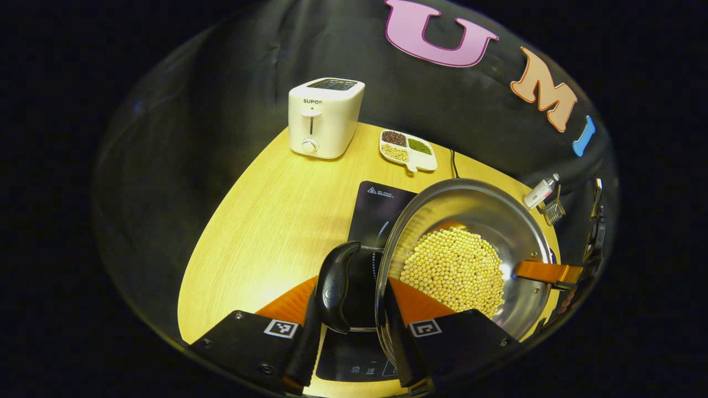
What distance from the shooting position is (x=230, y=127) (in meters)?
0.41

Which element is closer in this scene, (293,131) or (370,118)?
(293,131)

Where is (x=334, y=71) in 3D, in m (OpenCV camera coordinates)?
(-0.060, -0.476, 0.411)

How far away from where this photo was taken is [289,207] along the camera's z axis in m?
0.28

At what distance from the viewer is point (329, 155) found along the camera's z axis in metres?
0.36

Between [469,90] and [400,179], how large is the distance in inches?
16.00

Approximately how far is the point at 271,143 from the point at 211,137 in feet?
0.74

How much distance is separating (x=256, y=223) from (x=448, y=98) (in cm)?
61.1

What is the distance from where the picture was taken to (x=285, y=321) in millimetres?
61

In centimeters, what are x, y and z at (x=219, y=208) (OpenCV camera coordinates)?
(-23.0, 1.2, 24.0)

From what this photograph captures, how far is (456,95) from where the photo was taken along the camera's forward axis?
37.1cm

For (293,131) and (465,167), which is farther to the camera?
(465,167)

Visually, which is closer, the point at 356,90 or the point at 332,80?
the point at 356,90

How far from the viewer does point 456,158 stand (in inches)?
18.98

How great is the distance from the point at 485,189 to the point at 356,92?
31.0cm

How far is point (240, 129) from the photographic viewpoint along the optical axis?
0.46 meters

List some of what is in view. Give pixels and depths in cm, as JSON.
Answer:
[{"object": "black side handle", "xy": [334, 284], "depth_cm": 9.6}, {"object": "white two-slot toaster", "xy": [325, 117], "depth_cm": 29.0}, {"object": "shiny steel pot", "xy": [475, 221], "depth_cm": 20.3}, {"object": "black induction cooktop", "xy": [376, 207], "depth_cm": 24.7}]

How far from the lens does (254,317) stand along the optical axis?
2.27 inches
